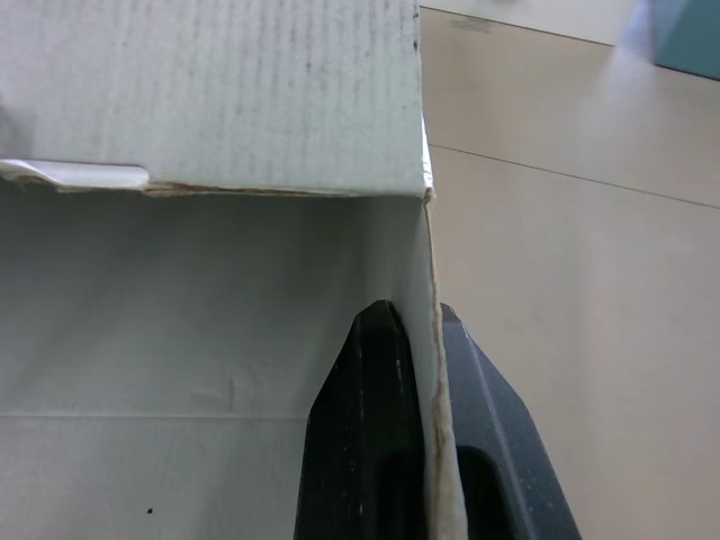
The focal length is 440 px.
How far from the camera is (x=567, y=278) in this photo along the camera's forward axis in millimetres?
168

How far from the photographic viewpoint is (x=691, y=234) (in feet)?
0.625

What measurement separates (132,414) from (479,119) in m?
0.207

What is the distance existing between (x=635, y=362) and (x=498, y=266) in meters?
0.056

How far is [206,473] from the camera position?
113 millimetres

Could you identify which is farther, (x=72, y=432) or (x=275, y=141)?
(x=72, y=432)

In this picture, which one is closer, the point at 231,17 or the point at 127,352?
the point at 231,17

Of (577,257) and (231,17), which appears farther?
(577,257)

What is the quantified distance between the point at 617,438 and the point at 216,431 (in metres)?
0.115

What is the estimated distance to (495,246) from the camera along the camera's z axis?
0.176 m

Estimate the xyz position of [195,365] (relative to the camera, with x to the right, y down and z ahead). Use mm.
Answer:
(-48, 27, 126)

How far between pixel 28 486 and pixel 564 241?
0.194m

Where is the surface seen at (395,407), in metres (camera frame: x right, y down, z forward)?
(0.005, 0.019, 0.063)

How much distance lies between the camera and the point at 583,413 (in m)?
0.133

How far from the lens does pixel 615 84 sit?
269 mm

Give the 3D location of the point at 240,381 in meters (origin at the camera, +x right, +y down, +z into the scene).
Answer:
(-0.035, 0.031, 0.125)

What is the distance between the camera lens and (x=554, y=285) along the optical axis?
6.52 inches

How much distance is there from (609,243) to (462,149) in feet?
0.260

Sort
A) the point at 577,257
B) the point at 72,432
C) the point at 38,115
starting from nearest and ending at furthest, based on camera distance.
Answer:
the point at 38,115 → the point at 72,432 → the point at 577,257

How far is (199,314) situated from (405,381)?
0.087 meters

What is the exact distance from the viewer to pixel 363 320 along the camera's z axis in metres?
0.076

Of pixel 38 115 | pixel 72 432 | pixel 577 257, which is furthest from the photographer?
pixel 577 257

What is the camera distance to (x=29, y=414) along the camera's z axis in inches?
4.78
